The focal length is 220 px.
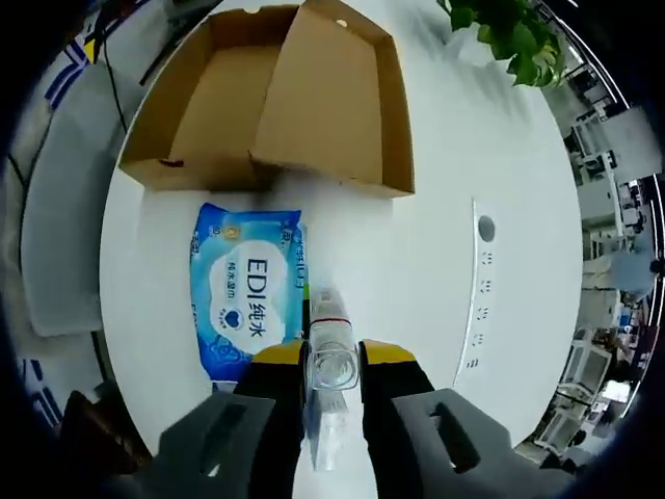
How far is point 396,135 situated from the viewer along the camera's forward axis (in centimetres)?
22.8

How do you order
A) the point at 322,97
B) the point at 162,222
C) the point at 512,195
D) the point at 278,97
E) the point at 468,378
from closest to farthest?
the point at 278,97 → the point at 322,97 → the point at 162,222 → the point at 468,378 → the point at 512,195

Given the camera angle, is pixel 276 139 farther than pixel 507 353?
No

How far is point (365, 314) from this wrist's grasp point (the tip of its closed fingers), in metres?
0.119

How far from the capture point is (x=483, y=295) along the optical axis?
266mm

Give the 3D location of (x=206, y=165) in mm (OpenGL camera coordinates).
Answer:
(-108, 68, -154)

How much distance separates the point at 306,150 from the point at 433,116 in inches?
9.42

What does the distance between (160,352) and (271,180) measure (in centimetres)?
27.6

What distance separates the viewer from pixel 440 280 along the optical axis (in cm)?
25.7

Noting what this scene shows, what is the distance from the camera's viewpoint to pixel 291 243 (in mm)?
199

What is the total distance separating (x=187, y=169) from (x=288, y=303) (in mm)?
156

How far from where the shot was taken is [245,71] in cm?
23.8

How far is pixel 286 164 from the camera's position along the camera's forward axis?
163 mm

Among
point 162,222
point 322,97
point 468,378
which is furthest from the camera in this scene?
point 468,378

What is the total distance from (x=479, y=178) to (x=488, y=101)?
9.32 inches

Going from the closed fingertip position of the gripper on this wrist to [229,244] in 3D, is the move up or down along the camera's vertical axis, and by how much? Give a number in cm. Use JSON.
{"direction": "up", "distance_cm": 5.6}

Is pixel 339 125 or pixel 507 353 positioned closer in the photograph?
pixel 339 125

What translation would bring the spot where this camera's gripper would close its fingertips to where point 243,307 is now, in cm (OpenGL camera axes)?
(-9.4, -0.1, -5.7)

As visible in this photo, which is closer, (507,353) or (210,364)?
(210,364)

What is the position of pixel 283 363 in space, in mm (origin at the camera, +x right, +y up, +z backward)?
(-22, -52, -85)

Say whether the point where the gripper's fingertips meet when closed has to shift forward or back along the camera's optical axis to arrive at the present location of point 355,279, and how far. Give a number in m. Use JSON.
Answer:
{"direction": "forward", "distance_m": 0.115}

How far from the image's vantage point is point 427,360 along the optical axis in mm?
248

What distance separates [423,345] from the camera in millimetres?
249

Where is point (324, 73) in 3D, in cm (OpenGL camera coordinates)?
(-1.0, 19.5, -19.1)

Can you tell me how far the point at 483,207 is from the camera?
27.6cm

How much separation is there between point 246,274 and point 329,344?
4.39 inches

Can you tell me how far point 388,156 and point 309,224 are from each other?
122mm
